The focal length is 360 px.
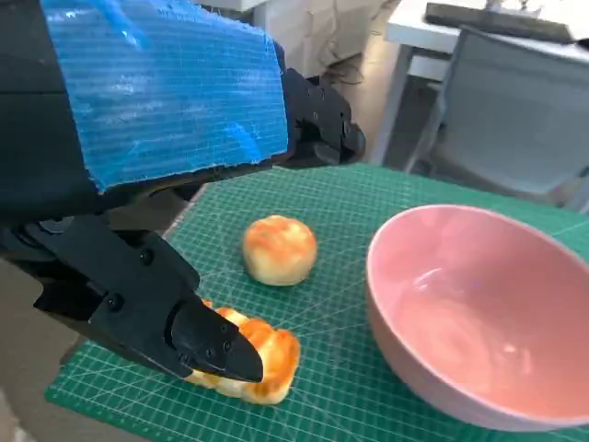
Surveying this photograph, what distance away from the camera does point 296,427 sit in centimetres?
27.3

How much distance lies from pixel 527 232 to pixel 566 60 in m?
0.74

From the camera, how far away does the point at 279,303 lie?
1.168 feet

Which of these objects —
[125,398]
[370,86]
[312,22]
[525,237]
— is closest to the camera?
[125,398]

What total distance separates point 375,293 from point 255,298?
5.63 inches

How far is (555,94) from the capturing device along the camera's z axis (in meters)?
0.86

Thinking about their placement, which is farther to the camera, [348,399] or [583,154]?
[583,154]

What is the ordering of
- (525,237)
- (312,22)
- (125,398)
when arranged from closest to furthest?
1. (125,398)
2. (525,237)
3. (312,22)

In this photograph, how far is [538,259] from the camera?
0.33 m

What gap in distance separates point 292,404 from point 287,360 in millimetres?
40

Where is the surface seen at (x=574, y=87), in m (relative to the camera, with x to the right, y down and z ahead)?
(0.654, -0.317, 0.831)

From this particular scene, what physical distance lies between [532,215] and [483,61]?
581 millimetres

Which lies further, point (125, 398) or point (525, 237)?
point (525, 237)

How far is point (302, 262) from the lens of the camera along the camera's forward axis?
0.35 m

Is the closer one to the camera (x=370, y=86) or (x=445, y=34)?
(x=445, y=34)

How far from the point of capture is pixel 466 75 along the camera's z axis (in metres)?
0.95

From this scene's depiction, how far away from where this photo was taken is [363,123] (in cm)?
212.6

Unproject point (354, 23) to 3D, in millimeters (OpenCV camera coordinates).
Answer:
(463, -1511, 2713)

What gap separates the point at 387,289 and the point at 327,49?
7.902 ft

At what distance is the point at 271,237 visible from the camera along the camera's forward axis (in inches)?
13.73

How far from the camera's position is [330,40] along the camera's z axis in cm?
242.1

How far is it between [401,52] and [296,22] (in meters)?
0.77

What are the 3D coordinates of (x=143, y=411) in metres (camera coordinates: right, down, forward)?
(-0.114, 0.142, 0.270)
